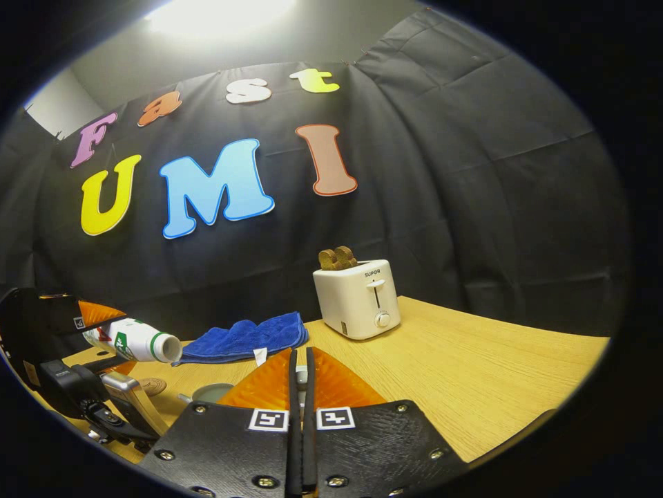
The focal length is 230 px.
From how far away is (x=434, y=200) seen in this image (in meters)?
0.638

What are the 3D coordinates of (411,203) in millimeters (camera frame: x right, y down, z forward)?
(274, -172, 701)

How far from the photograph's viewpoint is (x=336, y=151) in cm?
75.8

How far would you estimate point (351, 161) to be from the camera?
0.767m

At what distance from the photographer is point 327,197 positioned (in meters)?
0.720

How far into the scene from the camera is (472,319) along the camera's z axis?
0.354 metres

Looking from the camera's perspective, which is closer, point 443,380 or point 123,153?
point 443,380

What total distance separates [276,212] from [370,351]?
0.515 metres

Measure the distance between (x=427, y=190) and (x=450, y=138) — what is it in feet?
0.736

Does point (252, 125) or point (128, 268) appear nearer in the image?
point (128, 268)

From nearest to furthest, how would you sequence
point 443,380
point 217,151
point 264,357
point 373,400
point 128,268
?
point 373,400, point 443,380, point 264,357, point 128,268, point 217,151

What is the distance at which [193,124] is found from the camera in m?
0.635

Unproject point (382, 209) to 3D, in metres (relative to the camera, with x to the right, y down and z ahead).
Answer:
(0.185, -0.156, 0.758)

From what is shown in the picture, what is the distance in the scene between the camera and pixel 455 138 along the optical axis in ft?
1.760

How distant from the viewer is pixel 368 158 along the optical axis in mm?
777

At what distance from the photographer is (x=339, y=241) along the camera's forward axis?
70.9 cm

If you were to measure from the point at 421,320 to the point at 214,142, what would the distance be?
910 mm

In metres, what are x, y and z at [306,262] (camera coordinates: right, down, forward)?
(-0.074, 0.047, 0.669)

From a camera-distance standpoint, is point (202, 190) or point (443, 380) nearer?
point (443, 380)

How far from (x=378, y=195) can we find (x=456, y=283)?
430 mm

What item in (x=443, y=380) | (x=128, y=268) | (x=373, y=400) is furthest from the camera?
(x=128, y=268)

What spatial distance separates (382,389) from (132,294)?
2.529ft

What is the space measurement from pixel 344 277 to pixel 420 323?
20.9 centimetres
